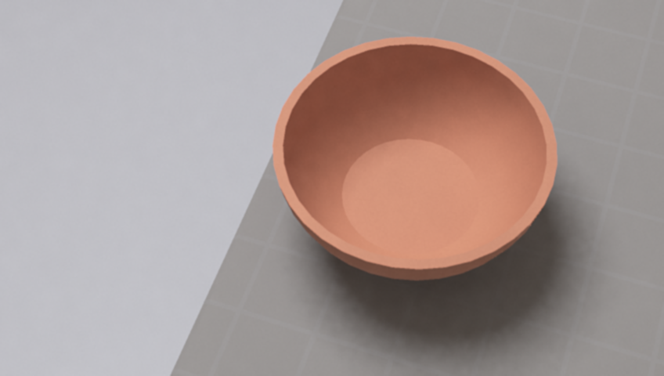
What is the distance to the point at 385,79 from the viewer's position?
1.182 feet

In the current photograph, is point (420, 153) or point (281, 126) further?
point (420, 153)

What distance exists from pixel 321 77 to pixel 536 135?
0.222ft

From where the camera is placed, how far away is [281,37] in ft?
5.188

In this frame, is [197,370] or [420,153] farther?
[420,153]

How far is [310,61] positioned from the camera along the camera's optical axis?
1557 mm

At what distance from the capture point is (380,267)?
311 mm

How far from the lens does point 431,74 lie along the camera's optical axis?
0.359m

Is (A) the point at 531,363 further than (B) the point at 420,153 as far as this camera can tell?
No

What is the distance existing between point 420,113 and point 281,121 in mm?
52

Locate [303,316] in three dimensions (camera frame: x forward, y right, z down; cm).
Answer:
(33.5, -0.8, 3.8)

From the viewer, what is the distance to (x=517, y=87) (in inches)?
13.48

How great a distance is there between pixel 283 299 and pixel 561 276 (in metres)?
0.084

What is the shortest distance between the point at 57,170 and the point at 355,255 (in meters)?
1.209

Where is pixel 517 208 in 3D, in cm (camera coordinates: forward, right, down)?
(33.7, 5.5, 0.6)

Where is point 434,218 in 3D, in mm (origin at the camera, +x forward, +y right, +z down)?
(348, 31, 10)

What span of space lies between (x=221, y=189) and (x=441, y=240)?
1113 mm

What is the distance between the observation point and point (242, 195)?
1.438 metres

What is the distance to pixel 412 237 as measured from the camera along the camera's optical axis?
1.131 feet

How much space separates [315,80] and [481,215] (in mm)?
66

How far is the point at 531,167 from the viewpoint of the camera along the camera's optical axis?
340 mm
